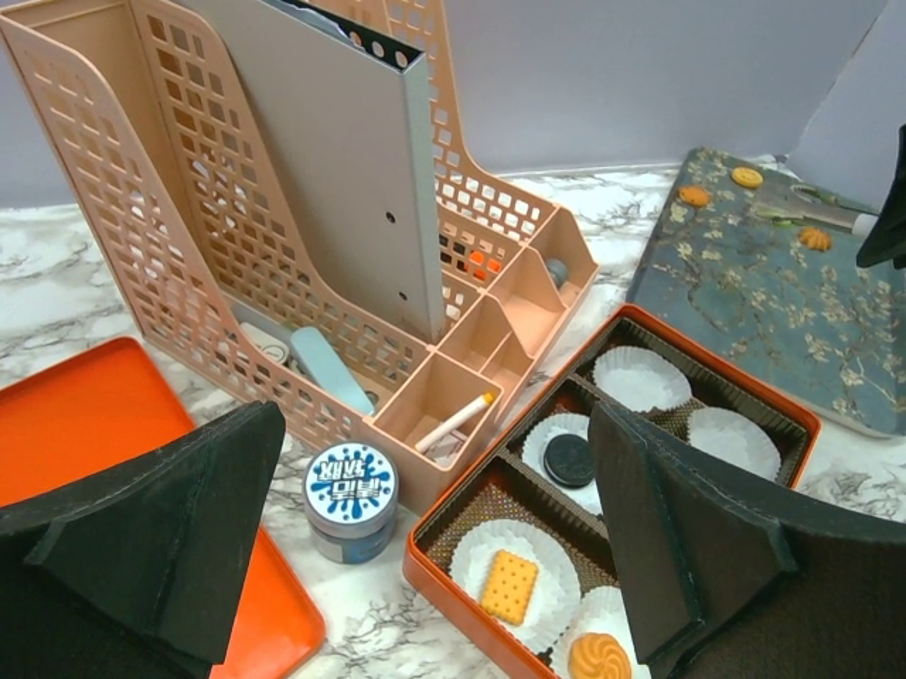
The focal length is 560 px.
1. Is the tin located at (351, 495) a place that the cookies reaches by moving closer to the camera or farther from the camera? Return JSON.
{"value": "closer"}
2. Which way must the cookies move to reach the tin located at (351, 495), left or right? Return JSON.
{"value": "left"}
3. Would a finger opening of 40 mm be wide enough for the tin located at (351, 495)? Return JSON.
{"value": false}
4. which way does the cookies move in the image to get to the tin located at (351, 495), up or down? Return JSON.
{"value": "down"}
